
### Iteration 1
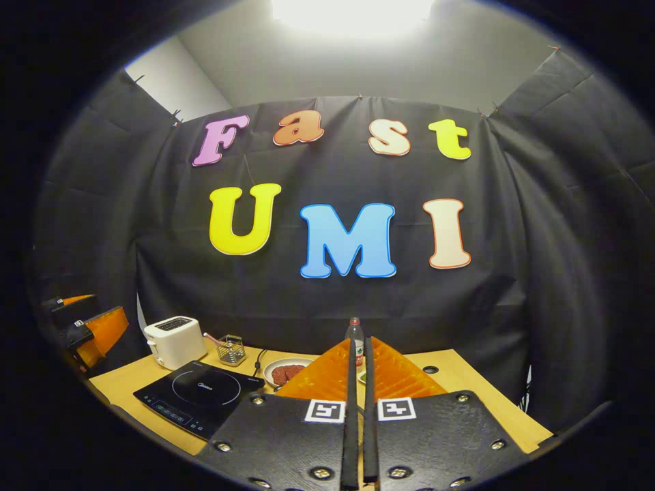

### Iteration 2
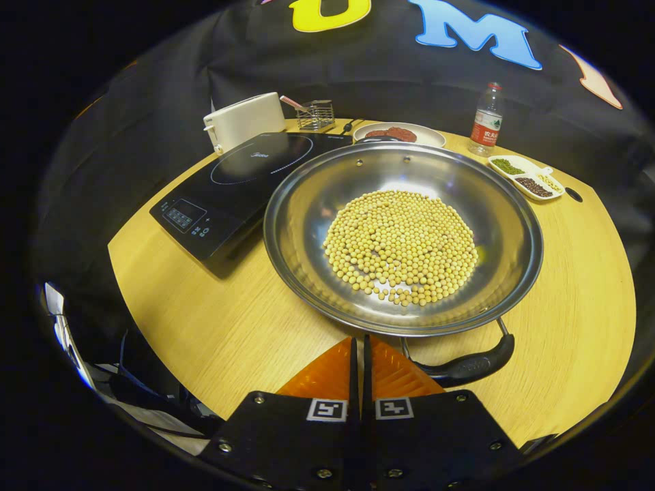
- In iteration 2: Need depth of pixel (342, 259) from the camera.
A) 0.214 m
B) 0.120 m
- A)
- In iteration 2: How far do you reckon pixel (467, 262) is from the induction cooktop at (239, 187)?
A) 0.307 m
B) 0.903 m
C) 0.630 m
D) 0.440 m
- A)

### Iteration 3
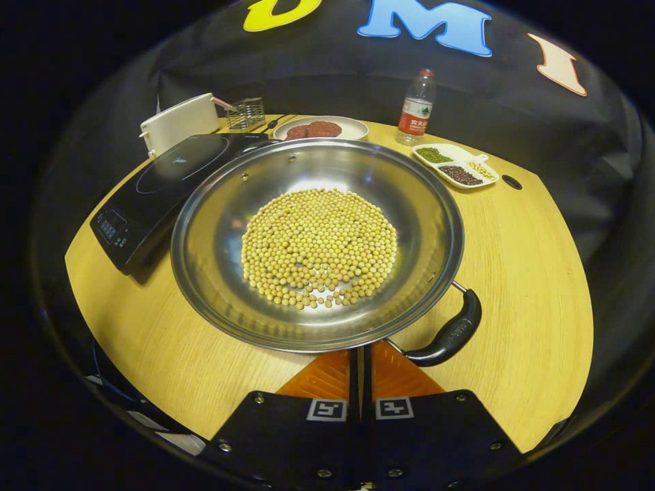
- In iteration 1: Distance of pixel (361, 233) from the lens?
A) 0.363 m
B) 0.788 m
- B)
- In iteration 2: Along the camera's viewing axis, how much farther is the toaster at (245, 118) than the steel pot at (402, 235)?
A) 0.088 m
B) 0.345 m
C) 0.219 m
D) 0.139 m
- C)
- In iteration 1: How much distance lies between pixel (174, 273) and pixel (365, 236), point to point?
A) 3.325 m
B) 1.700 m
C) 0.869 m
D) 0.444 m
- C)
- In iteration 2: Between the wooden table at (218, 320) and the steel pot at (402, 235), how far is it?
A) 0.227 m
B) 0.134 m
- A)
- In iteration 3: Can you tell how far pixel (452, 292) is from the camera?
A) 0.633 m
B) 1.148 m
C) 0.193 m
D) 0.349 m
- C)
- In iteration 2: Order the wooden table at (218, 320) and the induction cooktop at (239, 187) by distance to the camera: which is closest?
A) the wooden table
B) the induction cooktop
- A)
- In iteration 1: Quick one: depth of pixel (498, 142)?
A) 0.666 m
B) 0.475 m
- A)
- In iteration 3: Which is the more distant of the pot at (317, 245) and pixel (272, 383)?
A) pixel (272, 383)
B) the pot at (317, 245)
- B)
